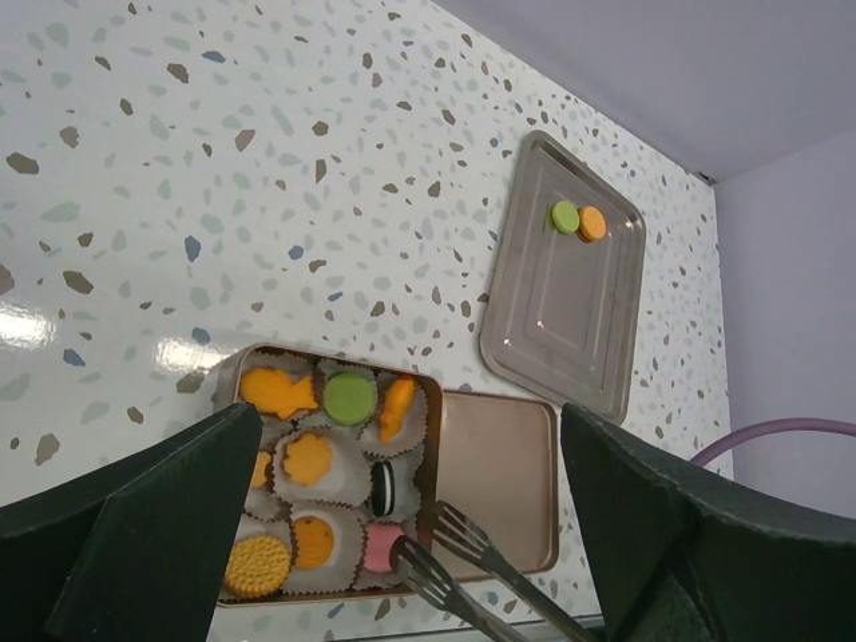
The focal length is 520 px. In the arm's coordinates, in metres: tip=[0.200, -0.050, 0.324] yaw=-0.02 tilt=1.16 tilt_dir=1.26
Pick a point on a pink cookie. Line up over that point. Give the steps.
Pink cookie: at (381, 534)
Going straight down, the gripper lands at: (198, 434)
Error right in the picture ~ 0.152 m
Error up in the picture ~ -0.082 m
Picture right, in the arm's axes = (cos(yaw), sin(yaw)) = (cos(-0.02), sin(-0.02)) = (1.000, -0.020)
Picture up, in the arm's axes = (-sin(yaw), cos(yaw)) = (0.020, 1.000)
Move = error right * picture right + error up * picture up = 0.152 * (1.000, -0.020) + (-0.082) * (0.020, 1.000) = (0.150, -0.085) m
New position = tip + move = (0.200, -0.050) + (0.150, -0.085) = (0.350, -0.135) m
Length of the move = sqrt(0.150**2 + (-0.085)**2) = 0.172 m
Lined up already (within 0.02 m)? 0.172 >= 0.02, so no
